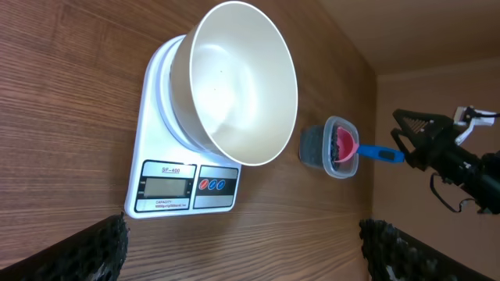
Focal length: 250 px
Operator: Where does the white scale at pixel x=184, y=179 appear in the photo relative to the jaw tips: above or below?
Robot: Above
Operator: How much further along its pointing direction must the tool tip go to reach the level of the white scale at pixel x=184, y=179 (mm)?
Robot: About 176 mm
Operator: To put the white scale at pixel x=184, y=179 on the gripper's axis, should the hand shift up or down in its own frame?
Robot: Down
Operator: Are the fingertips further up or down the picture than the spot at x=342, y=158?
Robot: Down
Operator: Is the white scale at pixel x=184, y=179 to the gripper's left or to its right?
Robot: Left
